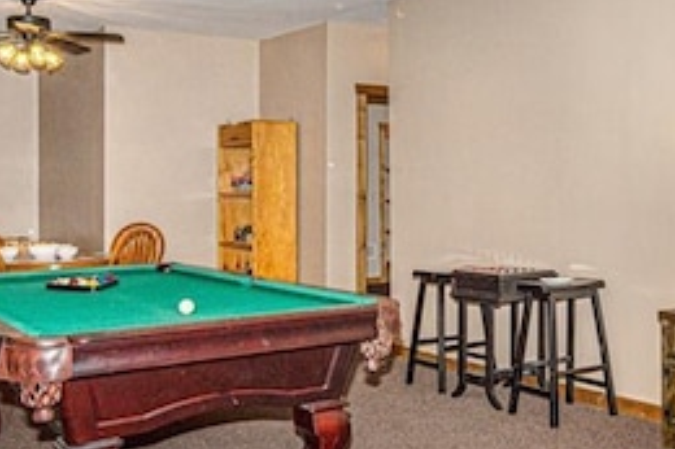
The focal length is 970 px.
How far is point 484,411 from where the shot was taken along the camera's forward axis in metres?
5.24

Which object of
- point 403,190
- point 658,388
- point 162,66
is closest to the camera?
point 658,388

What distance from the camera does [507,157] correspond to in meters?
5.89

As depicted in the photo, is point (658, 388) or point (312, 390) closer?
point (312, 390)

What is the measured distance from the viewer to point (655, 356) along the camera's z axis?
493 centimetres

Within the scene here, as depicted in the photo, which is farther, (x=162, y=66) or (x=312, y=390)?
(x=162, y=66)

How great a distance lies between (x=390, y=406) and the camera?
5439mm

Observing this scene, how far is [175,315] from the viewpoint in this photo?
3611 millimetres

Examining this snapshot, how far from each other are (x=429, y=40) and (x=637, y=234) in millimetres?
2266

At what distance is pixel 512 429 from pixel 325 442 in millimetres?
1526

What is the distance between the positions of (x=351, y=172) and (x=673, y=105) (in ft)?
11.7

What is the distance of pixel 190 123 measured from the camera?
8.79 m

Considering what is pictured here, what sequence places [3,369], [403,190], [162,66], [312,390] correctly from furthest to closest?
[162,66]
[403,190]
[312,390]
[3,369]

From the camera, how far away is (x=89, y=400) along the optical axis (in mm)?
3158

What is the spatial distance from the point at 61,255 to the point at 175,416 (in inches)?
146

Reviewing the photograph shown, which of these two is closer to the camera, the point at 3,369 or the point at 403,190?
the point at 3,369

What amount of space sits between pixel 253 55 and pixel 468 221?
11.7 feet

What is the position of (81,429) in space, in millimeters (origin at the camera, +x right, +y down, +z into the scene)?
(-775, 630, 3170)

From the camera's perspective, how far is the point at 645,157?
4.90m

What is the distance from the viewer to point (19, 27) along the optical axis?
6.46 metres

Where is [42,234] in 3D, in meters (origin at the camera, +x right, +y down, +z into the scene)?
(-2.80, 0.08, 9.88)

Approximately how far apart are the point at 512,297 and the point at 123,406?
246 cm

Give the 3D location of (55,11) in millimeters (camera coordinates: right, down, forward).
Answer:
(-2133, -1649, 7738)
